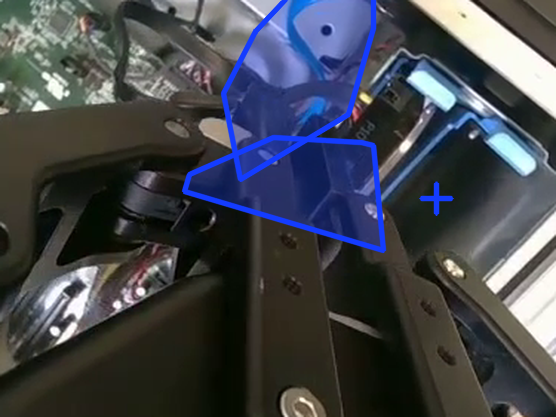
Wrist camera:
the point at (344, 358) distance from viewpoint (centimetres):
9
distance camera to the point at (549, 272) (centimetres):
35
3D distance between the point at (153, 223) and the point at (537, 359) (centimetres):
7
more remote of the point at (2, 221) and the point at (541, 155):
point at (541, 155)
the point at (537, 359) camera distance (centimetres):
11
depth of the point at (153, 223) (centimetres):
11
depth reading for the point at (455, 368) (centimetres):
9
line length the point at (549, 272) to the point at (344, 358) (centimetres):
30
